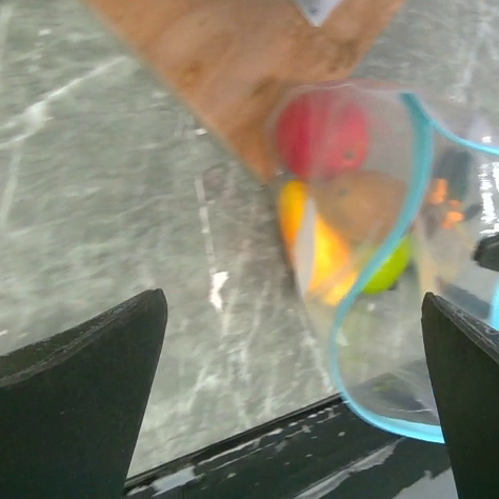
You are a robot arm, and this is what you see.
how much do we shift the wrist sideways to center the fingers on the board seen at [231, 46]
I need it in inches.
That's 3 inches to the left.

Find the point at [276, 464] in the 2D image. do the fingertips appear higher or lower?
In the 2D image, the fingertips appear higher than the point at [276, 464].

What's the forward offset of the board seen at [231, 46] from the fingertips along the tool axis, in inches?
That'd be 12 inches.

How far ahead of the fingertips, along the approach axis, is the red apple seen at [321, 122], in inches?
That'd be 9 inches.

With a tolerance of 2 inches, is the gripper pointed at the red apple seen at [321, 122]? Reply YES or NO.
NO.

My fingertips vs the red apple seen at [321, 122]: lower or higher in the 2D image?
In the 2D image, the fingertips appear lower than the red apple seen at [321, 122].

